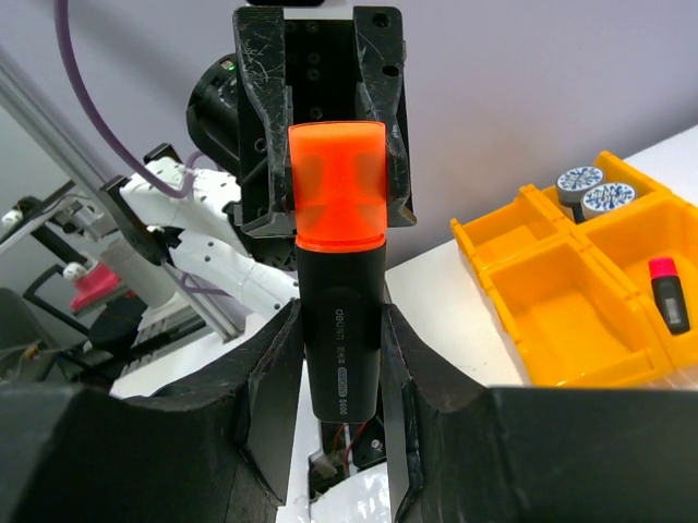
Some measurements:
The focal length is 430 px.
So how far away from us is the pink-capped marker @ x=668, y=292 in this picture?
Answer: Around 46.7 cm
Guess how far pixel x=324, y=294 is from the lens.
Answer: Around 13.0 cm
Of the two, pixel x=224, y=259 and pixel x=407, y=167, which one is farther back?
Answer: Pixel x=224, y=259
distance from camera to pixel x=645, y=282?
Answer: Around 50.5 cm
